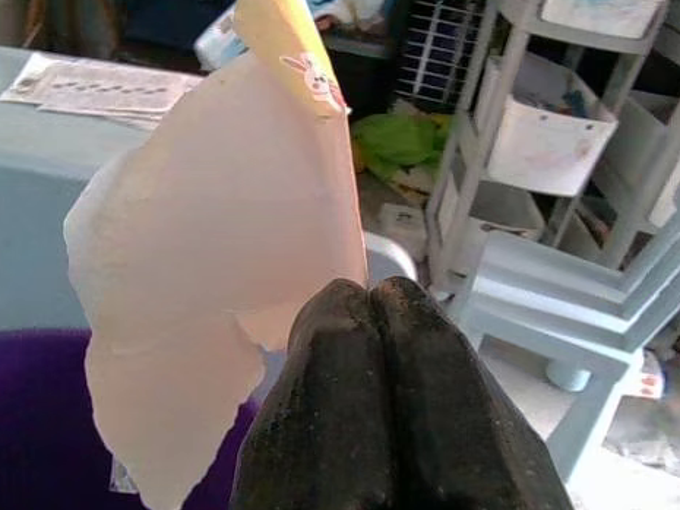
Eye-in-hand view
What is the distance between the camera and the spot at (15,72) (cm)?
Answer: 96.0
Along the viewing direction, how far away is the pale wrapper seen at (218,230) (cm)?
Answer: 13.1
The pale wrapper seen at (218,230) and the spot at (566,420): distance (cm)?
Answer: 105.9
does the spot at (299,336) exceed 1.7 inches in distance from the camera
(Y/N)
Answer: Y.
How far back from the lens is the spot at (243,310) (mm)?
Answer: 136
